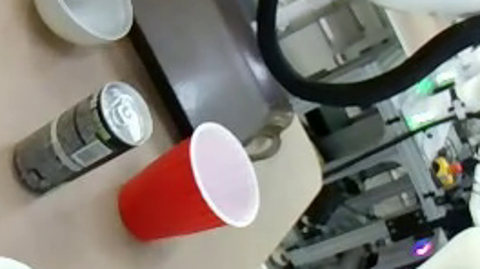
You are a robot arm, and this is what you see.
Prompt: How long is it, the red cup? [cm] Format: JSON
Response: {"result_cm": 12.4}

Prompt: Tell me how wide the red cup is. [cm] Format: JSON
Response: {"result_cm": 8.0}

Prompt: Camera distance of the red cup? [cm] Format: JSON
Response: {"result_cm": 54.2}

